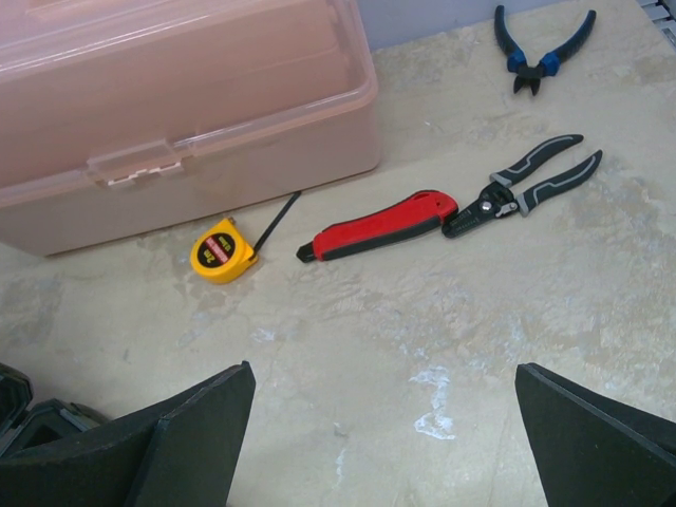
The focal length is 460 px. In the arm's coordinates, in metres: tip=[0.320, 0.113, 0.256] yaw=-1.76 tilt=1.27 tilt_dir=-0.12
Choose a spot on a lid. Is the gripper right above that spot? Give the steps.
Lid: at (95, 87)
Where the gripper would land: (445, 460)
Offset right in the image: about -0.230 m
Offset up in the image: about 0.241 m
Image right, in the arm's axes = (cos(yaw), sin(yaw)) = (cos(-1.76), sin(-1.76)) = (-0.188, -0.982)
Image up, in the arm's axes = (-sin(yaw), cos(yaw)) = (0.982, -0.188)
Move = offset right * image right + offset up * image up = -0.230 * (-0.188, -0.982) + 0.241 * (0.982, -0.188) = (0.280, 0.181) m
Target = tip + move = (0.320, 0.113) + (0.280, 0.181) = (0.600, 0.294) m
Length of the move = sqrt(0.280^2 + 0.181^2) = 0.333 m
Lined up (within 0.02 m)? 0.333 >= 0.02, so no
